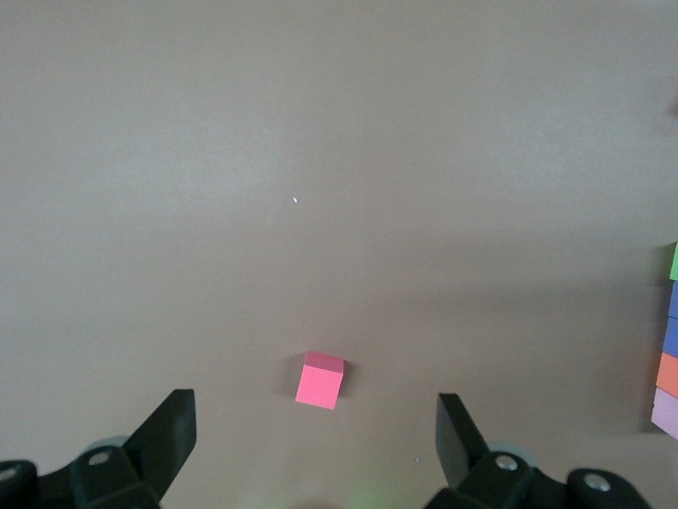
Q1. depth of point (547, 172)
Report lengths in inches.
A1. Approximately 25 in.

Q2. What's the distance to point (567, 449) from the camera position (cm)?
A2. Approximately 69 cm.

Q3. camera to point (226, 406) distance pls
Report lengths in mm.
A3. Approximately 679 mm.

